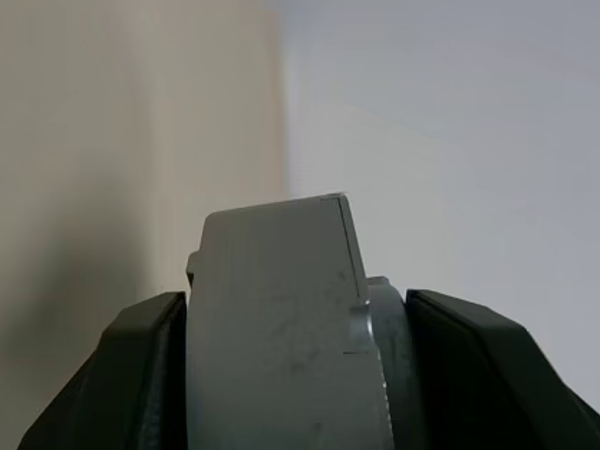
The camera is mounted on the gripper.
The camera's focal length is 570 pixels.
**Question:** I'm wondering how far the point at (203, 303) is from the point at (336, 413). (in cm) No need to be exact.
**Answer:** 3 centimetres

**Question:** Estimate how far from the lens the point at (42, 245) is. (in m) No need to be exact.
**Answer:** 0.11 metres

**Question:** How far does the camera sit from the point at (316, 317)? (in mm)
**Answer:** 81 millimetres

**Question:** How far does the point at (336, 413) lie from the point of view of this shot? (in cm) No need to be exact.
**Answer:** 7 centimetres

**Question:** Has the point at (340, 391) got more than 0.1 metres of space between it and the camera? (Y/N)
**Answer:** N

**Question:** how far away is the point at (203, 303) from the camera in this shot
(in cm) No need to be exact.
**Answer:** 9 centimetres

